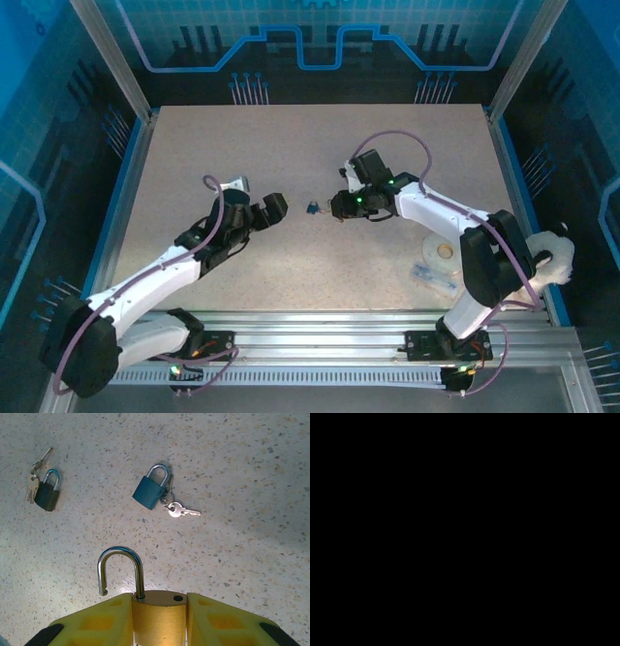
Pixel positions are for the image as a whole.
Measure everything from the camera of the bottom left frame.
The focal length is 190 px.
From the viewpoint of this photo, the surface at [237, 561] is 160 mm away.
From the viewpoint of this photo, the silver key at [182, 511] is 179 mm away.
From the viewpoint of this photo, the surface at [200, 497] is 173 mm away.
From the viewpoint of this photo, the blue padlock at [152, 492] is 182 mm away.
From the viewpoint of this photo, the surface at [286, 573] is 145 mm away.
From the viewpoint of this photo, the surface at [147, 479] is 184 mm away.
